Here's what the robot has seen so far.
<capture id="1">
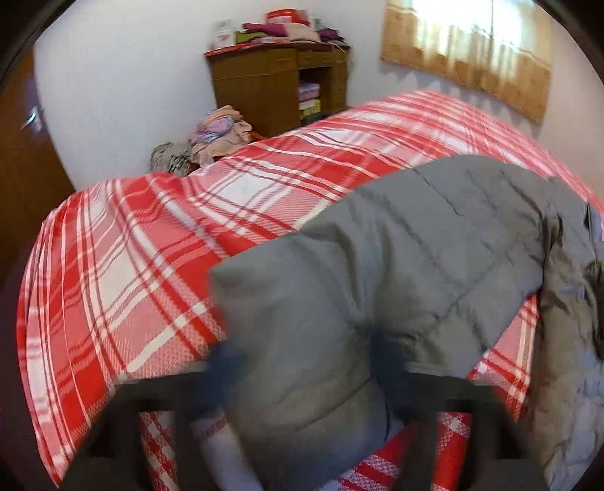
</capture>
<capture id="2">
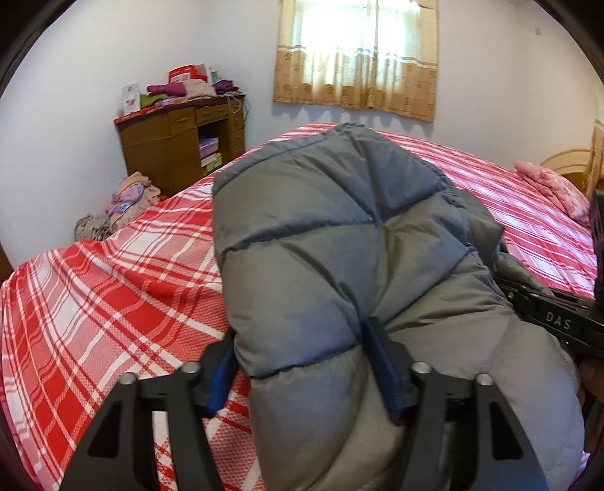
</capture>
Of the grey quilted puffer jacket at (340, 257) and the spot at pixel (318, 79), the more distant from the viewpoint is the spot at pixel (318, 79).
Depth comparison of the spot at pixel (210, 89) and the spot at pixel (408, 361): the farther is the spot at pixel (210, 89).
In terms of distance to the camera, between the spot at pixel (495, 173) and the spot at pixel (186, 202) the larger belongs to the spot at pixel (495, 173).
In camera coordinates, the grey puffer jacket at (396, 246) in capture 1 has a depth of 13.8 cm.
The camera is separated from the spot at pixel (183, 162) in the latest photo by 135.9 cm.
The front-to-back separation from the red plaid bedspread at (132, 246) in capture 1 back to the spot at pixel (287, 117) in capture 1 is 120.1 cm.
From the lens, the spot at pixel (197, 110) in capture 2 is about 132.1 cm away.
